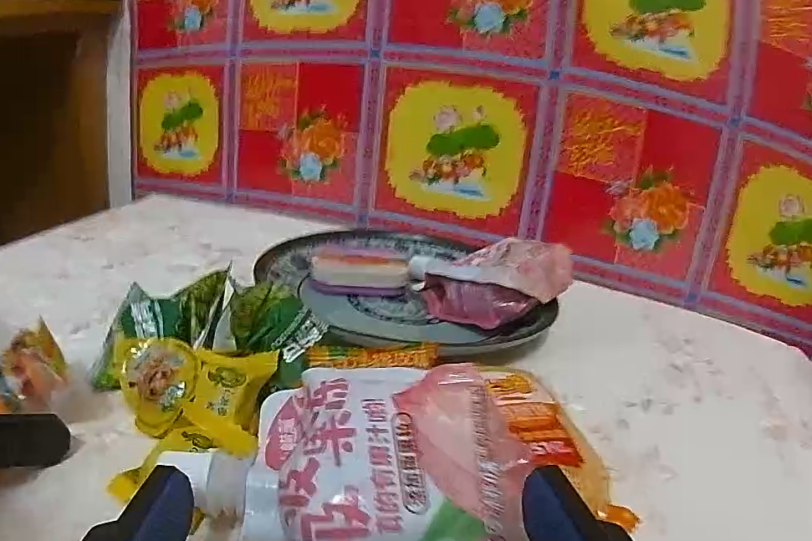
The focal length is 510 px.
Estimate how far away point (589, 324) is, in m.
0.300
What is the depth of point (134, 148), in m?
0.529
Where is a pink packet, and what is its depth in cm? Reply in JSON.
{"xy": [495, 283], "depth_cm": 24.7}
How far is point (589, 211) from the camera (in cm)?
37.1
